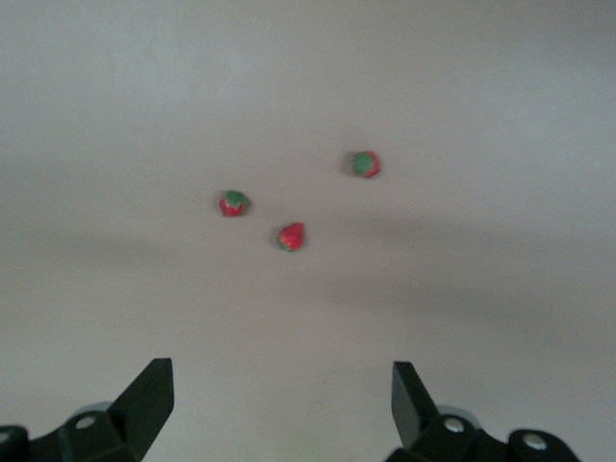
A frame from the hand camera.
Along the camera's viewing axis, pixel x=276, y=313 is 521 mm out.
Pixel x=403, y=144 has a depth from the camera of 461 mm.
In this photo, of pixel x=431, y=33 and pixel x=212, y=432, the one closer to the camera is pixel x=431, y=33.
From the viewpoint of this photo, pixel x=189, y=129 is 454 mm away.
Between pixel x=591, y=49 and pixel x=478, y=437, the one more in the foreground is pixel x=478, y=437.
